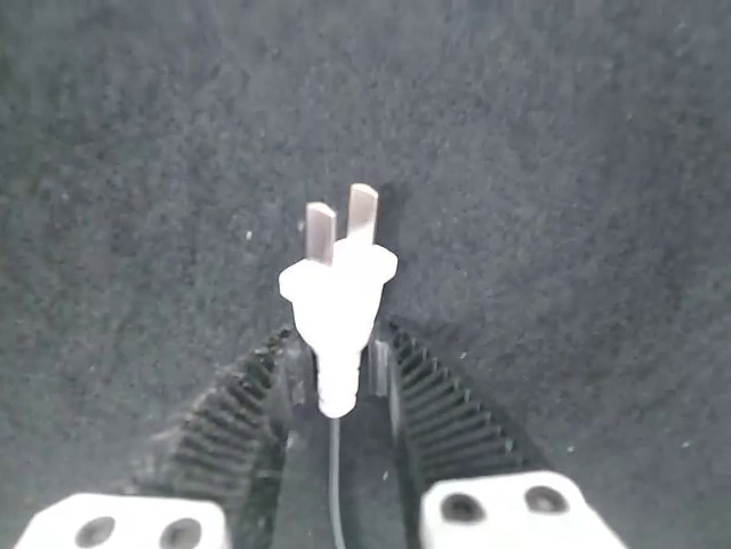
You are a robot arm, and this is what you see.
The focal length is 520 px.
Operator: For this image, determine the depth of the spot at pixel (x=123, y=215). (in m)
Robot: 0.107 meters
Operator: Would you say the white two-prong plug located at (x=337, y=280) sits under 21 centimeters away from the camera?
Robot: Yes
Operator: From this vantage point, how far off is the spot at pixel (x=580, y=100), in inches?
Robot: 4.1 inches
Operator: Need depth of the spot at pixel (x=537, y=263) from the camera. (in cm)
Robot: 11.4 centimeters
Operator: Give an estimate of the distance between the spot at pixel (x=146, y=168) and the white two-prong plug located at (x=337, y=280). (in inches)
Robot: 1.7 inches
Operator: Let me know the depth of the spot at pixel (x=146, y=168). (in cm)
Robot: 10.4 centimeters
